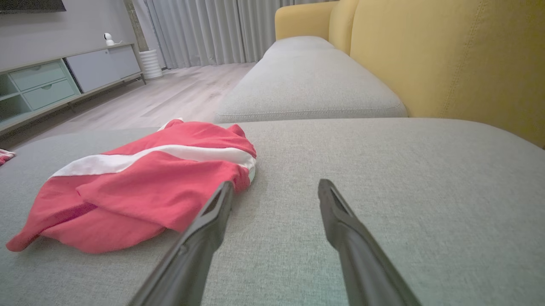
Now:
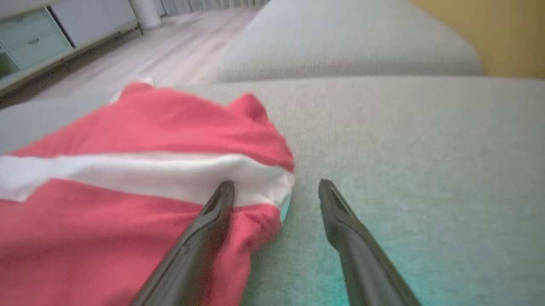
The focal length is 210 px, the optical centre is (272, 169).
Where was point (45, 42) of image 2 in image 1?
[57, 87]
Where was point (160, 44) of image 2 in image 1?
[161, 92]
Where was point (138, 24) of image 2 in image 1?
[141, 74]
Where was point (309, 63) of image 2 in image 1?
[282, 110]
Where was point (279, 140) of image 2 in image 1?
[249, 144]
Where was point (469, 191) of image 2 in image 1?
[346, 170]
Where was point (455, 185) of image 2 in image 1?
[340, 168]
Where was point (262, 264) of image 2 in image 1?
[240, 200]
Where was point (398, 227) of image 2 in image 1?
[306, 184]
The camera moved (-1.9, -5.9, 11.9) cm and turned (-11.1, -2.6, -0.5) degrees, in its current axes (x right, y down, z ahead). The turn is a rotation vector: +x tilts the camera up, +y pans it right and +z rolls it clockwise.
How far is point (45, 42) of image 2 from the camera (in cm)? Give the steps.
Same point in image 1: (57, 87)
Lens distortion: too large to triangulate
Depth by eye ≈ 146.6 cm
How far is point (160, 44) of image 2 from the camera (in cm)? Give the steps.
Same point in image 1: (161, 92)
Lens distortion: small
Without the rotation = (161, 92) rotated by (11.1, 2.6, 0.5) degrees = (164, 43)
Parallax in x = 164 − 160 = 4 px, too small to triangulate
Depth by eye ≈ 197.0 cm
